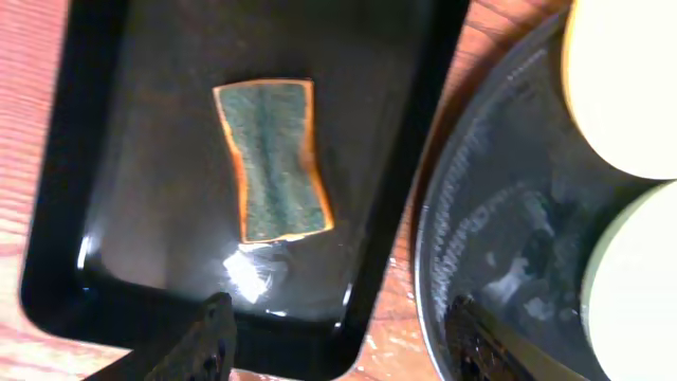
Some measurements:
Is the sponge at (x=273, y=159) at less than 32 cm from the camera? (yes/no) Yes.
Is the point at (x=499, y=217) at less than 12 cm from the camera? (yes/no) No.
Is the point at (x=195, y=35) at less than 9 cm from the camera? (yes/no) No.
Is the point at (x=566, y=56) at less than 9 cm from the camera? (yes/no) No.
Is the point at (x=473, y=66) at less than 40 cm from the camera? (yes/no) Yes.
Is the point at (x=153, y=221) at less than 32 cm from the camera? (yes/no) Yes.
